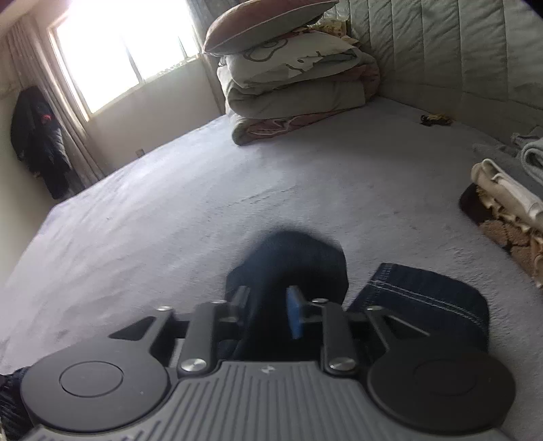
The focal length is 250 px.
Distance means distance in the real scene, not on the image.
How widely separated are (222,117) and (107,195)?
0.707 m

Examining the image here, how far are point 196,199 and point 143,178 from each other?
49.4 cm

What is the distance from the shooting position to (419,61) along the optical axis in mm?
487

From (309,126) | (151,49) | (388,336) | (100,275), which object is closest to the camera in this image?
(388,336)

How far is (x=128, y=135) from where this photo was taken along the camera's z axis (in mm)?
2037

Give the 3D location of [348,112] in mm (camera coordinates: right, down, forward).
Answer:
(252, -366, 698)

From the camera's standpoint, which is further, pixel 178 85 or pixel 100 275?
pixel 178 85

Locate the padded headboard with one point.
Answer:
(457, 50)

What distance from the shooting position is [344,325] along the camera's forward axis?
7.5cm

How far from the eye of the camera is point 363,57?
0.609m

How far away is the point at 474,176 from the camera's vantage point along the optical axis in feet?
0.756

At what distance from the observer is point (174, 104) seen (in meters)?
2.018

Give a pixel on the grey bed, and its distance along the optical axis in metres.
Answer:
[204, 203], 0.541 metres

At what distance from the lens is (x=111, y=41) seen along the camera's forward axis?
1.527 metres

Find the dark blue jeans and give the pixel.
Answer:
(424,298)

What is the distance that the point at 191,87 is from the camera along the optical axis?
1.966m

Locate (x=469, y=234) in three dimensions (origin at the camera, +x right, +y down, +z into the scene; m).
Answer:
(0.255, 0.007, 0.244)

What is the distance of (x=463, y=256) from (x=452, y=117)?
1.478 feet

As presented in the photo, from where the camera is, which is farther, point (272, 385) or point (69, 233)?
point (69, 233)

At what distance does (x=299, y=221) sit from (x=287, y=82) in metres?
0.473

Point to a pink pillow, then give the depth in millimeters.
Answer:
[260,25], 498 millimeters
